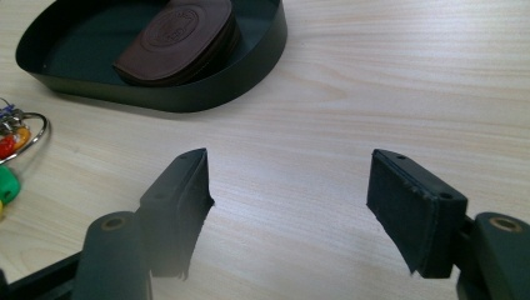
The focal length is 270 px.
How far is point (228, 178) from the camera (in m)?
0.180
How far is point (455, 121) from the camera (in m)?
0.160
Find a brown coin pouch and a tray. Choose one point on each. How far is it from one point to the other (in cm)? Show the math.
Brown coin pouch: pixel (181, 49), depth ≈ 21.1 cm
Tray: pixel (74, 40), depth ≈ 32.3 cm
Offset in the image plane ≈ 17.1 cm
Depth offset = 32.3 - 21.1 = 11.2 cm
Distance = √(offset in the image plane² + depth offset²) = √(17.1² + 11.2²) = 20.4 cm
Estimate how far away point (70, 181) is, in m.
0.212
